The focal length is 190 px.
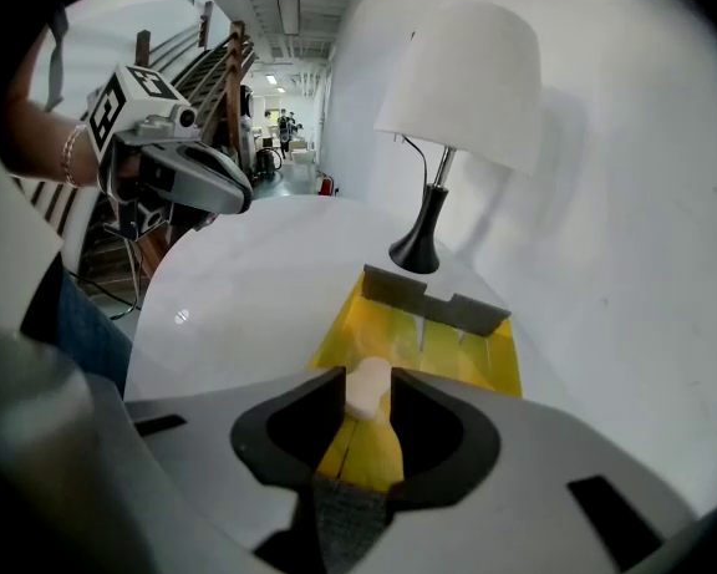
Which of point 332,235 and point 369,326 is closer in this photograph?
point 369,326

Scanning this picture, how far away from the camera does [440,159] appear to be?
0.369 metres

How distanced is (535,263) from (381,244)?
270 millimetres

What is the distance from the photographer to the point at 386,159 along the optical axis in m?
0.638

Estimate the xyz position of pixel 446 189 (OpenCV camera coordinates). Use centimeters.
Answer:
(13.1, -14.6, 24.3)

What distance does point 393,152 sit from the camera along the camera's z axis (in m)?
0.573

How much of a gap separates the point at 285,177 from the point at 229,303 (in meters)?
3.500

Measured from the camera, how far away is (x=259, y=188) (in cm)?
248.1

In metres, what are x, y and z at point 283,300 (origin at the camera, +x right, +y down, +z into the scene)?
(-0.100, 0.019, 0.241)

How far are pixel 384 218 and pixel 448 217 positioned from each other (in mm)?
158

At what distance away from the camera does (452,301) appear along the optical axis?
211mm

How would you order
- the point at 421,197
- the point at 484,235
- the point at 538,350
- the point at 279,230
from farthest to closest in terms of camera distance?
the point at 421,197
the point at 279,230
the point at 484,235
the point at 538,350

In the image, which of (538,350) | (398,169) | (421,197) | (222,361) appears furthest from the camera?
(398,169)

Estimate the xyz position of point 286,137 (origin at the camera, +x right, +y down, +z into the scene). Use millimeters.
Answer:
(-1699, -3382, 3435)

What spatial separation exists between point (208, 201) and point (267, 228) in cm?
25.4

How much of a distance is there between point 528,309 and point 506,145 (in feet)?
0.801

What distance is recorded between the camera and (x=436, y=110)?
11.6 centimetres

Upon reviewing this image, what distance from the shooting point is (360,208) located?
18.91 inches

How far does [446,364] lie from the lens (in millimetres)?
197

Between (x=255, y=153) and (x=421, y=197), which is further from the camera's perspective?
(x=255, y=153)

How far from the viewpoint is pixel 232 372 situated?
16.8cm

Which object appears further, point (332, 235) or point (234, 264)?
point (332, 235)

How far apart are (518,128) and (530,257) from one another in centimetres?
19.3
